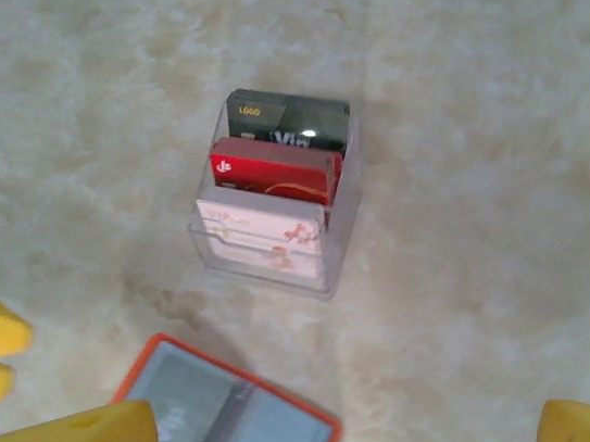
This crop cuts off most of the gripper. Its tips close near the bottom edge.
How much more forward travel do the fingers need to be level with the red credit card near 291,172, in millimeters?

Around 212 millimeters to go.

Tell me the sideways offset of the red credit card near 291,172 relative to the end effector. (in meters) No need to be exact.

0.04 meters left.

